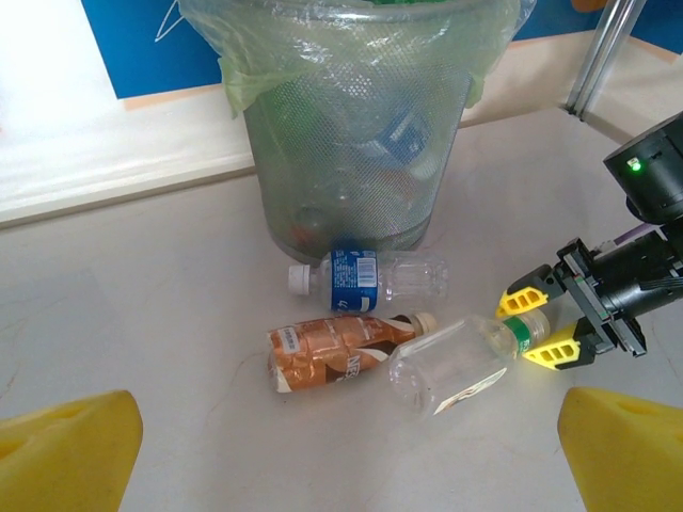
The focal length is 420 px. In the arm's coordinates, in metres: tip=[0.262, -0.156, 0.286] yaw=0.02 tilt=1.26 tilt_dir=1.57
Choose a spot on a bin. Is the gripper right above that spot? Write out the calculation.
Bin: at (353, 139)
Spot straight below the gripper: below the picture
Error right in the picture ≈ 0.012 m
Error up in the picture ≈ 0.278 m
Picture right, in the arm's axes = (cos(yaw), sin(yaw)) = (cos(0.02), sin(0.02)) = (1.000, 0.020)
Picture up, in the arm's axes = (-sin(yaw), cos(yaw)) = (-0.020, 1.000)
Move = error right * picture right + error up * picture up = 0.012 * (1.000, 0.020) + 0.278 * (-0.020, 1.000) = (0.006, 0.278) m
Goal = tip + move = (0.262, -0.156) + (0.006, 0.278) = (0.268, 0.122) m
Distance to move = sqrt(0.006^2 + 0.278^2) = 0.278 m
Lined up (within 0.02 m)? 0.278 >= 0.02, so no
